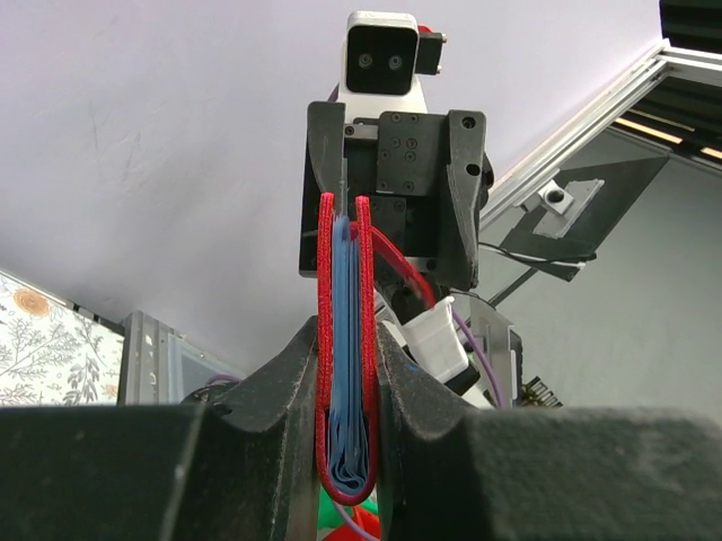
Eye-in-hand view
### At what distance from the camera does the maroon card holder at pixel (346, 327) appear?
About 110 mm from the camera.

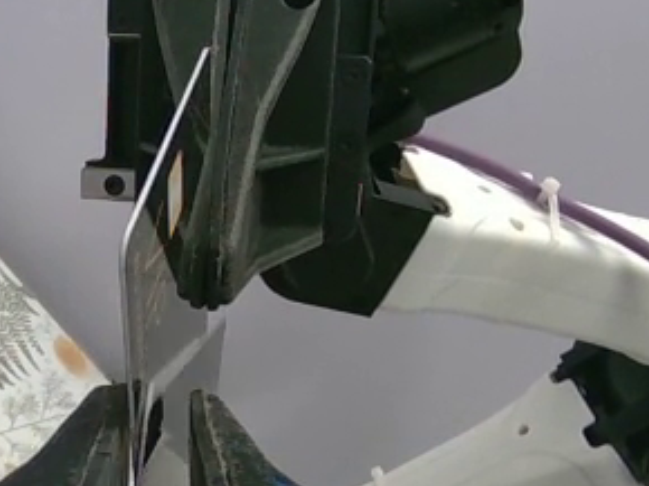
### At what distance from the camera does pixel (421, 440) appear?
About 865 mm from the camera.

